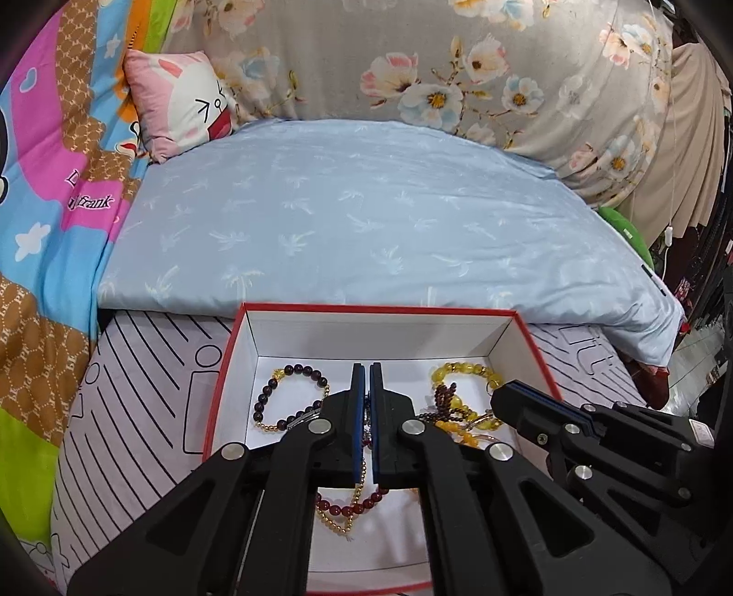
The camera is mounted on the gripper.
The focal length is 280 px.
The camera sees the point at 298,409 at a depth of 0.204 m.
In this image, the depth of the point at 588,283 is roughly 0.351 m.
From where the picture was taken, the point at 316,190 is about 0.416 m away.
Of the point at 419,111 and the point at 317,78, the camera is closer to the point at 317,78.
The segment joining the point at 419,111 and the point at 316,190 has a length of 0.668 m.
